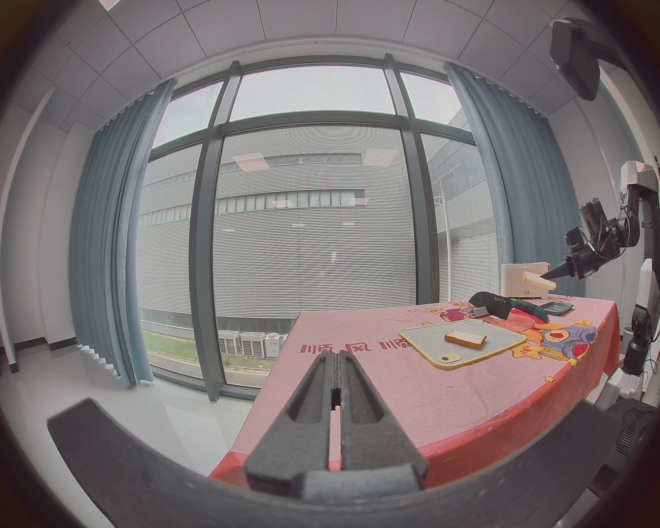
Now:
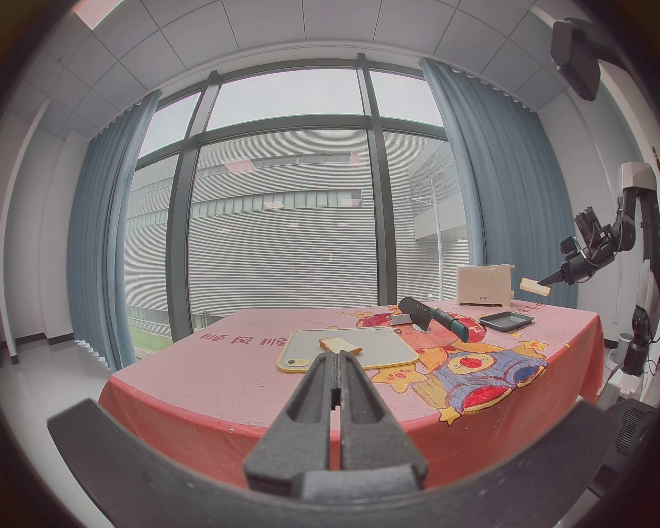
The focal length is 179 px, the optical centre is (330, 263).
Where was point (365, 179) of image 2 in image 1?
[402, 179]
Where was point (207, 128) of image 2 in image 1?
[231, 118]
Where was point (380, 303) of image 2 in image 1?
[417, 302]
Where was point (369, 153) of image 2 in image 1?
[404, 152]
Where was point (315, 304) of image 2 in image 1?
[356, 303]
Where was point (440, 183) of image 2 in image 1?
[469, 185]
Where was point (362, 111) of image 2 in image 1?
[393, 111]
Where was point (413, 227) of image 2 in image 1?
[447, 227]
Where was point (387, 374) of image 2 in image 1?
[518, 351]
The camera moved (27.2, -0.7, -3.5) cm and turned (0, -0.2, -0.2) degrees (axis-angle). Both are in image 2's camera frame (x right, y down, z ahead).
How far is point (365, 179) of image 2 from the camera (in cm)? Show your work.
Match in image 1: (402, 179)
Lens distortion: too large to triangulate
Depth ≈ 119.5 cm
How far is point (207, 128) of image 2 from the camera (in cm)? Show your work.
Match in image 1: (231, 118)
Lens distortion: too large to triangulate
Depth ≈ 118.8 cm
